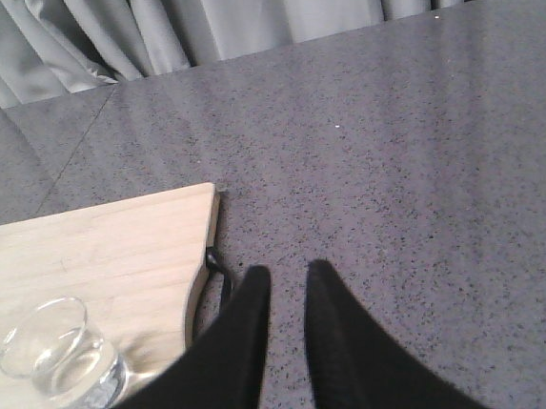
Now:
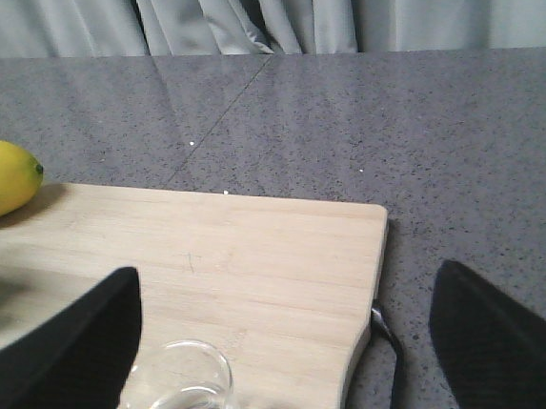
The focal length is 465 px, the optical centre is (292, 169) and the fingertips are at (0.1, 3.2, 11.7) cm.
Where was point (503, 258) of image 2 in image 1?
[298, 195]
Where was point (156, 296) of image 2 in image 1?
[39, 297]
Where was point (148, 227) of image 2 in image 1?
[22, 251]
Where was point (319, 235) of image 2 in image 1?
[164, 215]
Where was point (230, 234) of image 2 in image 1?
[93, 236]
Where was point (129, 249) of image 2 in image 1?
[9, 272]
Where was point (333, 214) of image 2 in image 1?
[174, 198]
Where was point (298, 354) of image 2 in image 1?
[153, 299]
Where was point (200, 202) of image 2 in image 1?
[65, 220]
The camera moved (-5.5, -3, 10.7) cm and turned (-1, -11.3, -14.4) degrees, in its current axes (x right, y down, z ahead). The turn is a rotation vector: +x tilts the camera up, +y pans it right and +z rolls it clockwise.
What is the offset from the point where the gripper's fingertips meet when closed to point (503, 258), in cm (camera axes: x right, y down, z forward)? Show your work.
Match in image 1: (298, 195)
Lens distortion: small
Without the rotation = (298, 195) rotated by (1, 11.3, 14.4) degrees = (384, 200)
Shift in x = 384 - 503 = -119 px
Pixels from centre = 384 - 292 = 92 px
Depth = (focal length · move right - pixels from centre · move ahead) / shift = (465 · (-5.5) - 92 · 10.7) / (-119) = (-2557.5 - 984.4) / (-119) = -3541.9 / (-119) = 29.8 cm
Right of the camera ≈ 13.3 cm
Down from the camera ≈ 5.6 cm
Offset = (right, down, depth) - fingertips = (13.3, 5.6, 29.8) - (0.1, 3.2, 11.7) = (13.2, 2.4, 18.1) cm
Between the fingers? no
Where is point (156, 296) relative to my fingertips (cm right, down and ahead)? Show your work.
Match in image 1: (39, 297)
Lens distortion: small
Without the rotation = (39, 297) rotated by (1, 11.3, 14.4) degrees = (127, 228)
Shift in y = 228 - 296 = -68 px
Pixels from centre = 228 - 169 = 59 px
Depth = (focal length · move down - pixels from centre · move ahead) / shift = (465 · (-3) - 59 · 10.7) / (-68) = (-1395 - 631.3) / (-68) = -2026.3 / (-68) = 29.8 cm
Right of the camera ≈ -8.6 cm
Down from the camera ≈ 8.0 cm
Offset = (right, down, depth) - fingertips = (-8.6, 8.0, 29.8) - (0.1, 3.2, 11.7) = (-8.7, 4.8, 18.1) cm
Between the fingers? no
